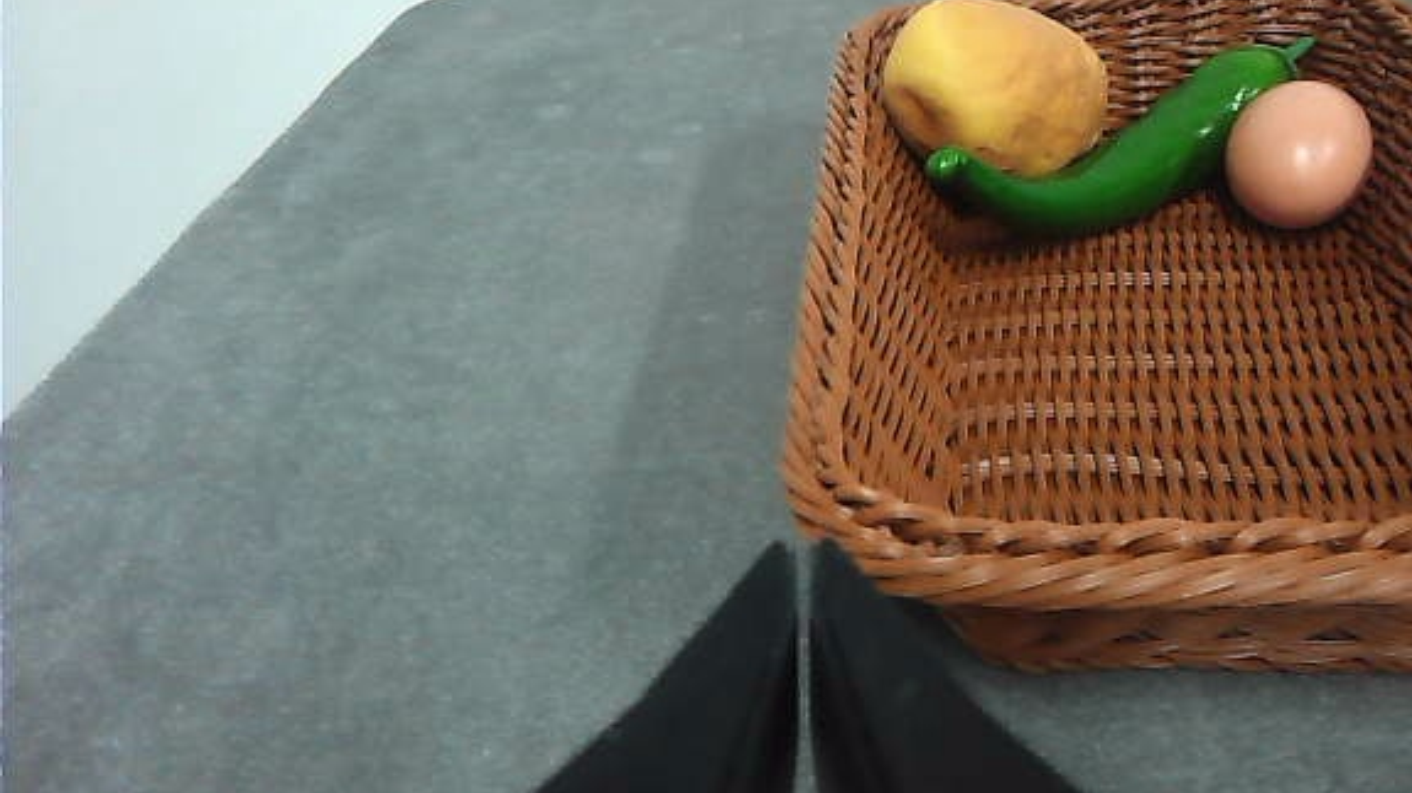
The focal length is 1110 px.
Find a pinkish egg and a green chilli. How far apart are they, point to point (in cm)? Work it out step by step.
Pinkish egg: at (1300, 150), depth ~ 34.5 cm
Green chilli: at (1118, 158), depth ~ 36.8 cm
Gap across the image ~ 4.9 cm
Depth gap = 36.8 - 34.5 = 2.3 cm
Total distance = sqrt(gap across the image**2 + depth gap**2) = sqrt(4.9**2 + 2.3**2) = 5.4 cm
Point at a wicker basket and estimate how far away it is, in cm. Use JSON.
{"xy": [1179, 575], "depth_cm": 19.2}
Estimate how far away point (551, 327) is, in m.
0.38
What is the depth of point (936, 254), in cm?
35.7
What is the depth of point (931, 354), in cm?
31.5
